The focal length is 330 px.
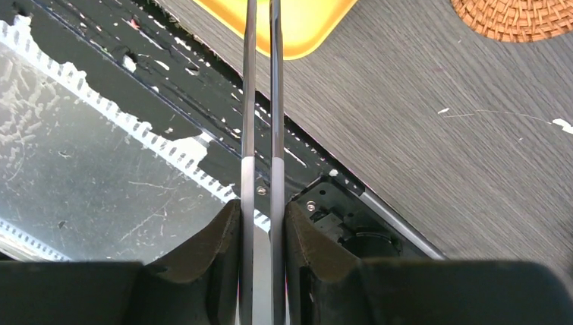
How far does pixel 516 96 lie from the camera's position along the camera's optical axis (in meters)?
0.25

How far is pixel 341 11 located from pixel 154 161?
247mm

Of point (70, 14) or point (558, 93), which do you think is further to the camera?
point (70, 14)

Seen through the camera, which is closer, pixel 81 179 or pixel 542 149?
pixel 542 149

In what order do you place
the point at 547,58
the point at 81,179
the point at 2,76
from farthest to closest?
1. the point at 81,179
2. the point at 2,76
3. the point at 547,58

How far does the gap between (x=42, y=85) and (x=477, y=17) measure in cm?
38.7

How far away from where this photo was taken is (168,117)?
0.32m

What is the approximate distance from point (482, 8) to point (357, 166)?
15.4 centimetres

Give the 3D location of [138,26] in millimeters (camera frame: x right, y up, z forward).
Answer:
(-125, 115, 271)

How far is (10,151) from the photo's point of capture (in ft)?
1.28

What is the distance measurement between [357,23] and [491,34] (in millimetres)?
87

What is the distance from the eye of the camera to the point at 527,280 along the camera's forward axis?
34 mm

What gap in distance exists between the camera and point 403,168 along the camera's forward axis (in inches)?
12.11

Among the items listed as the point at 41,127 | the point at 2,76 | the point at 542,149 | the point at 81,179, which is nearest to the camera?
the point at 542,149

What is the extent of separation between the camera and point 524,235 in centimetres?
32.8

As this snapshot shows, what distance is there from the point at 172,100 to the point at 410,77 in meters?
0.21

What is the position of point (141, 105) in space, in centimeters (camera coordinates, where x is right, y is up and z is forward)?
(-14.2, 5.5, 31.4)

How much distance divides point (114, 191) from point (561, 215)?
1.552 feet

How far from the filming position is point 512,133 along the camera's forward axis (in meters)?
0.27

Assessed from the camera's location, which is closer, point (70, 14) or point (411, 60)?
point (411, 60)

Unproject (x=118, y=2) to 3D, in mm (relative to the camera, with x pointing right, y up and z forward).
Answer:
(-138, 131, 260)

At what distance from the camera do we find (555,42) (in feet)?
0.74

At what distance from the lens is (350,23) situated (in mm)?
241
